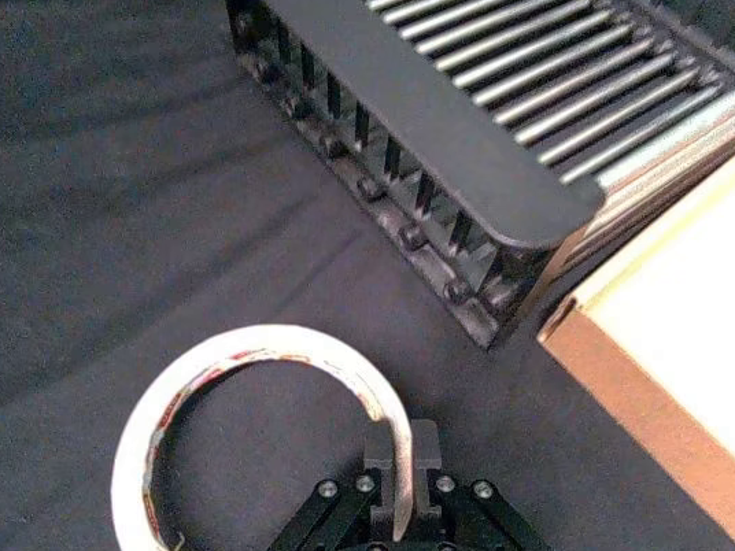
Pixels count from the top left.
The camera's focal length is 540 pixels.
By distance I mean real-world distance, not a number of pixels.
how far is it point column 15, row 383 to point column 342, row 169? about 16.2 cm
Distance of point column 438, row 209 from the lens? about 24.3 cm
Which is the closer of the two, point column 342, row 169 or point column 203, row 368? point column 203, row 368
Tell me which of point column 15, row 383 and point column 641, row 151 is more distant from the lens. point column 15, row 383
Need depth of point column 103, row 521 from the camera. about 18.4 cm
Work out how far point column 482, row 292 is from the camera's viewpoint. about 20.5 cm
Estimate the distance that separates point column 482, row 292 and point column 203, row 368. about 10.7 cm
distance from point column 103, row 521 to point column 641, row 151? about 21.9 cm
